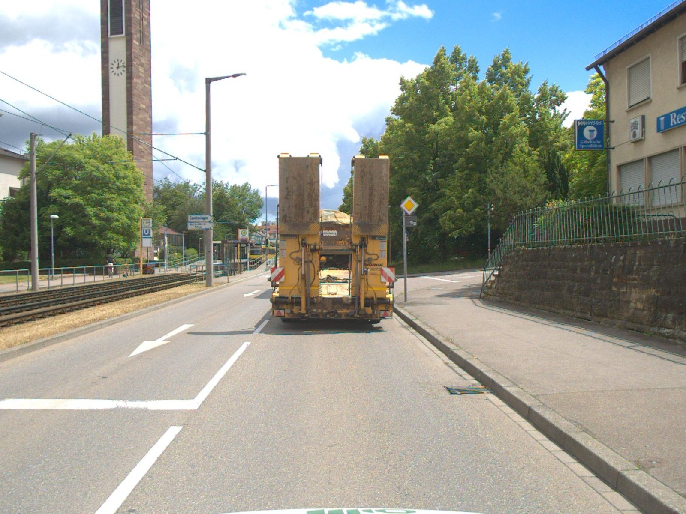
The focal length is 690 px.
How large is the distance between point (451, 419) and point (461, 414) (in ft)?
0.51

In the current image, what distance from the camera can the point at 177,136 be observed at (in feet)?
108

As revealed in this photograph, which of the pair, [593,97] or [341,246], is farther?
[593,97]

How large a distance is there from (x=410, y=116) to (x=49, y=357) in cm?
4432

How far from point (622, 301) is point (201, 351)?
24.4 ft

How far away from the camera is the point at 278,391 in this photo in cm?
798

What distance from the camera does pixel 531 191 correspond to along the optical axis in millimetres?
22271

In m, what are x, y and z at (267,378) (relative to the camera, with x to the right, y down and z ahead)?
(-0.96, 1.48, 8.85)

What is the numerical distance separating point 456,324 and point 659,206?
34.9ft

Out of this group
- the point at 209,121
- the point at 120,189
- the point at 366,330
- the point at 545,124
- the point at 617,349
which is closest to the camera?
the point at 617,349

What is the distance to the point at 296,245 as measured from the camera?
13906 millimetres

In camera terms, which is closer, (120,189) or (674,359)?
(674,359)

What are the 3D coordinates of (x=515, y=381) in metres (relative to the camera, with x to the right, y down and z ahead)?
(1.95, 1.34, 7.92)

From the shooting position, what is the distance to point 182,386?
321 inches

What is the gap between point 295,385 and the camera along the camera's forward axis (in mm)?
8377

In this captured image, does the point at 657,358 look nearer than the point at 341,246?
Yes

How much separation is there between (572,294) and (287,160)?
21.6 ft

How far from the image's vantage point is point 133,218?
57.1 meters

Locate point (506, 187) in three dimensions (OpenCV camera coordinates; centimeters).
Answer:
(536, -218, 2277)

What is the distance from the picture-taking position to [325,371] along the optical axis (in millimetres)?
9301

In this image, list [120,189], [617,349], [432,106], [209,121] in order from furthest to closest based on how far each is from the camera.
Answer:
[120,189] > [432,106] > [209,121] > [617,349]

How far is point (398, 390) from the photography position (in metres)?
8.13

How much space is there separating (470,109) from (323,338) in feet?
109
